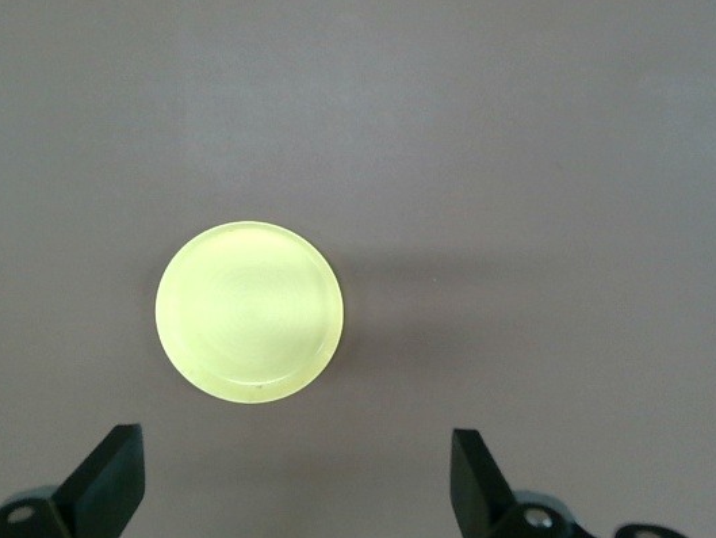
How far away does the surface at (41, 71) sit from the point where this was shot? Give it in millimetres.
about 479 mm
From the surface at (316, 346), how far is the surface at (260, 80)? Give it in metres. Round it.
about 0.27 m
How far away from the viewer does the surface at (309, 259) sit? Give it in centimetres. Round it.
about 52 cm
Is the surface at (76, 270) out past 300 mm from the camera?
yep
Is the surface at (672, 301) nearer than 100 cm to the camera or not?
yep
